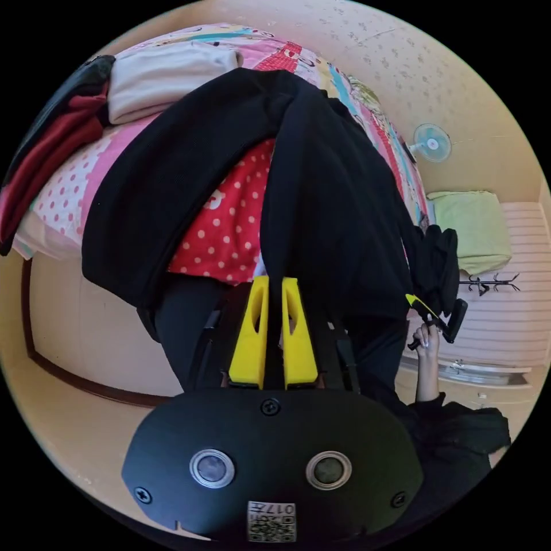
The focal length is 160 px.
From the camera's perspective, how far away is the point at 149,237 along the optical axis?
158 millimetres

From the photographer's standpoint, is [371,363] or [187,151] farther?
[371,363]

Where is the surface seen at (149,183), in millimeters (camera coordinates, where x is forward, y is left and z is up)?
(138, 159, 119)

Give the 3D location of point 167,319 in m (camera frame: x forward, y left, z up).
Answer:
(0.200, 0.163, -0.056)

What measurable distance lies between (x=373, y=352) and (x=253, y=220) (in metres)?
0.60

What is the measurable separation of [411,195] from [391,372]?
1.02 meters

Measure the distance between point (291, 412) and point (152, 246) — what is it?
222mm

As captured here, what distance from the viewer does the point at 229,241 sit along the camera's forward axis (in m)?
0.20

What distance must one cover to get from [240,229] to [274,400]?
0.20 meters

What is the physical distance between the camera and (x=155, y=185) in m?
0.14

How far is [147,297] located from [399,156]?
4.815 feet

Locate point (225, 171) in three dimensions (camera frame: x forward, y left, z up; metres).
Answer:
(0.179, 0.071, 0.144)

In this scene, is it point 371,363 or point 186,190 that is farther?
point 371,363

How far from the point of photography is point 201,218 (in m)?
0.18

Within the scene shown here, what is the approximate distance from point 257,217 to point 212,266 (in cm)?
9.3

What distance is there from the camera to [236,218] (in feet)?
0.66

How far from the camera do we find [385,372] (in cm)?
46.5

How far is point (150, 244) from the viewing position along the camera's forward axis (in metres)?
0.16

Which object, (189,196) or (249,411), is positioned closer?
(249,411)

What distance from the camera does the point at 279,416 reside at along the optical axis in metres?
0.04

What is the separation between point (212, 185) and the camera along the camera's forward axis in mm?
176

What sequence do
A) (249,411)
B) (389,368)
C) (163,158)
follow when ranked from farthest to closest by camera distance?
(389,368), (163,158), (249,411)

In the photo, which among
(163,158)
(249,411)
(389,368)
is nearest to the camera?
(249,411)
